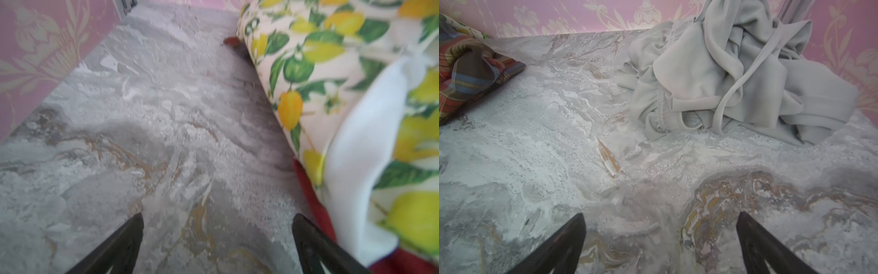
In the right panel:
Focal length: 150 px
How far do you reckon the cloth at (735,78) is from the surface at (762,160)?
They're about 0.087 meters apart.
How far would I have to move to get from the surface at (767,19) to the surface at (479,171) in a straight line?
They're about 0.339 meters apart.
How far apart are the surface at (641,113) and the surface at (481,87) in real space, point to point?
Around 0.227 meters.
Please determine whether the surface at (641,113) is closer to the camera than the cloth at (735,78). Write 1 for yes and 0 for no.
0
